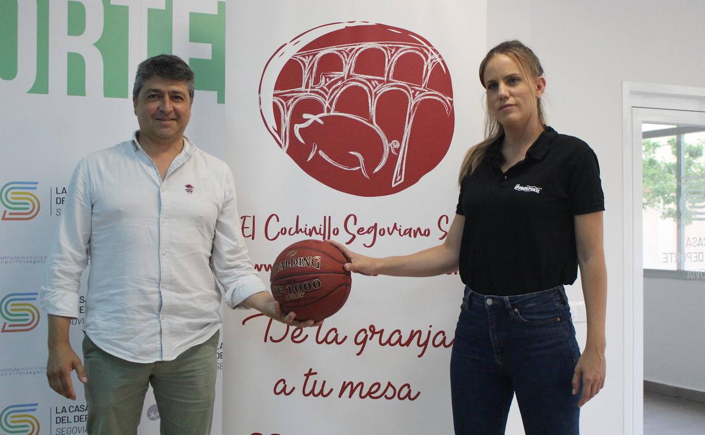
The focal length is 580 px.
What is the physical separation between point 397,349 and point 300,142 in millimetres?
919

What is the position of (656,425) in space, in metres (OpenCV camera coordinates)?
(1.79, 1.23, 3.43)

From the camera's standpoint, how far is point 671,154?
319cm

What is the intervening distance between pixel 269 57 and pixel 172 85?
525mm

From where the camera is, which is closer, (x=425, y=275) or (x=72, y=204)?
(x=72, y=204)

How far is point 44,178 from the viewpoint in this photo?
2.00m

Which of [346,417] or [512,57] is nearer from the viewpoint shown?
[512,57]

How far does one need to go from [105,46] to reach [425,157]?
127 cm

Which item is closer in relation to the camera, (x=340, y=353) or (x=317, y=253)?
(x=317, y=253)

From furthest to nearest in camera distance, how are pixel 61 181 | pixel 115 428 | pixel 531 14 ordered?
pixel 531 14 > pixel 61 181 > pixel 115 428

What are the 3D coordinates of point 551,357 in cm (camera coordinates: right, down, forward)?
(56, 39, 164)

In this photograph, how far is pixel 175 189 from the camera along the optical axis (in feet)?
5.93

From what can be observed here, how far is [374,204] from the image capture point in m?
2.33

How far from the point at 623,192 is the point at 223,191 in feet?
6.53

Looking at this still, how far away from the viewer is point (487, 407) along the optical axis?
1.77 metres

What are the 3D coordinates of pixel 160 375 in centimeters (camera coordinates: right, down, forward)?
(-58, 48, 177)

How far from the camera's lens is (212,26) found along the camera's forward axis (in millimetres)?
2156

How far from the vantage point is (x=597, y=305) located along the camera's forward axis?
5.42 ft

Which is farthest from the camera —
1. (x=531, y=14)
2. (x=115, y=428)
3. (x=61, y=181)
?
(x=531, y=14)

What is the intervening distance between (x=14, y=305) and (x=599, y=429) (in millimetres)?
2565

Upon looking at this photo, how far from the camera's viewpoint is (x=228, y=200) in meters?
1.95

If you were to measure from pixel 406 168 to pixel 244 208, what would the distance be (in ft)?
2.19

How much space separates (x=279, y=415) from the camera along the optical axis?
87.6 inches
